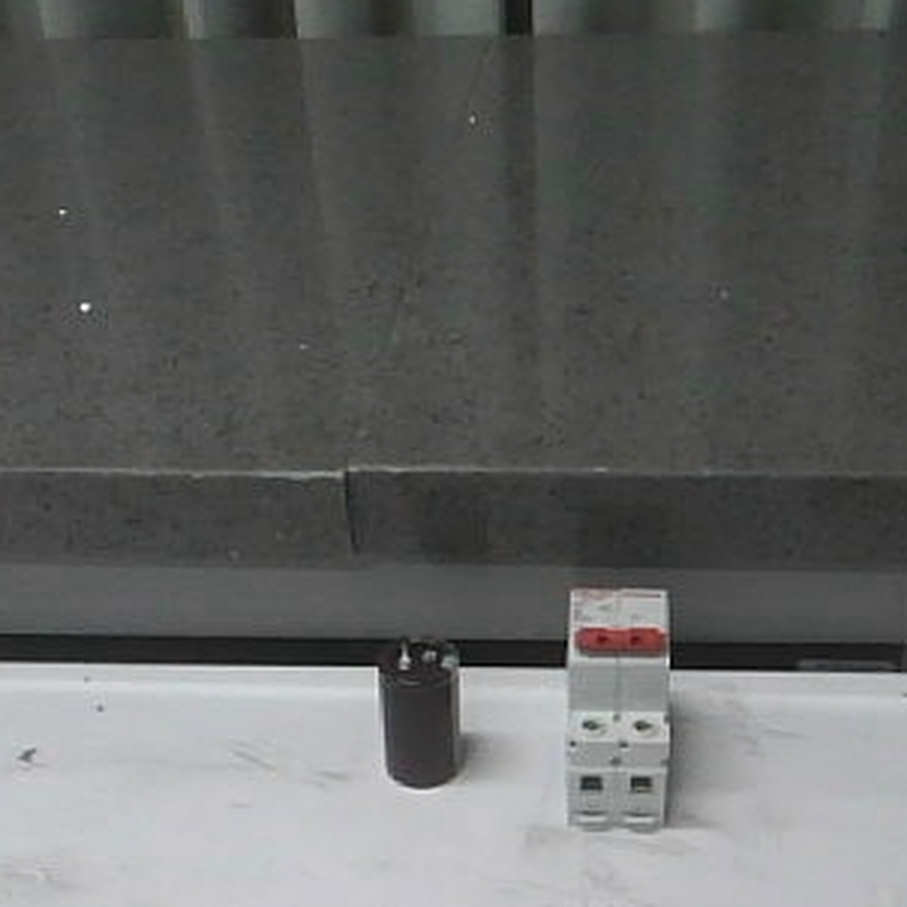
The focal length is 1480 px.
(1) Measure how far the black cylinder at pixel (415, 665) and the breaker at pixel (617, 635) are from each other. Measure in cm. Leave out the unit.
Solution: 7.5
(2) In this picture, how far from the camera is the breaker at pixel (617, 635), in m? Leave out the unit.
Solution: 0.505
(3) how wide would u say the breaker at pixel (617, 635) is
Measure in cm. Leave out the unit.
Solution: 3.4
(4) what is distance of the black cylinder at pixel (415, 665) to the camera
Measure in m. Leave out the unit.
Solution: 0.528
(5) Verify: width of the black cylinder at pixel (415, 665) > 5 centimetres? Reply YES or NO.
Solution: NO.
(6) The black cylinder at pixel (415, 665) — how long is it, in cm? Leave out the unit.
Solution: 5.6
